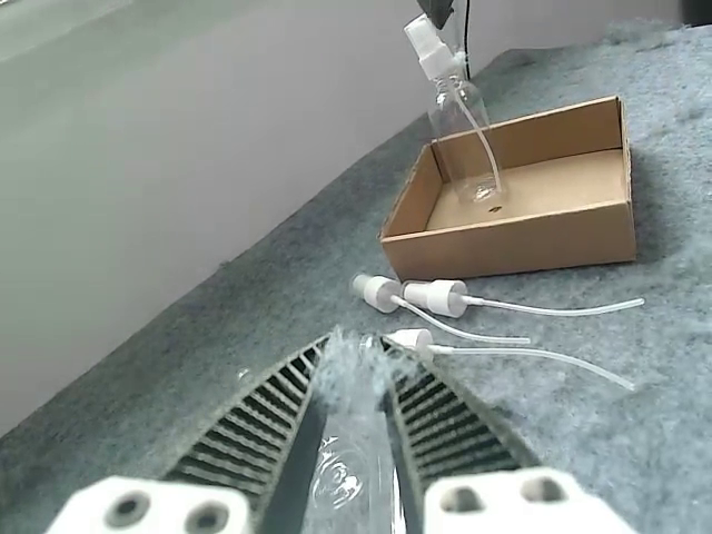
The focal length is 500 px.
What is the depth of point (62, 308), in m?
0.442
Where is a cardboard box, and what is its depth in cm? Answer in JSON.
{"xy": [564, 216], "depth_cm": 29.0}
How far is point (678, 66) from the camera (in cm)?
46.3
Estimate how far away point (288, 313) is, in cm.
40.3
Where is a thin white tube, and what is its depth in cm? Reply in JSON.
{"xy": [398, 300], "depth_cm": 33.5}
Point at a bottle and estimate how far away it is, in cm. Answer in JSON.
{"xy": [465, 156], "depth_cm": 39.8}
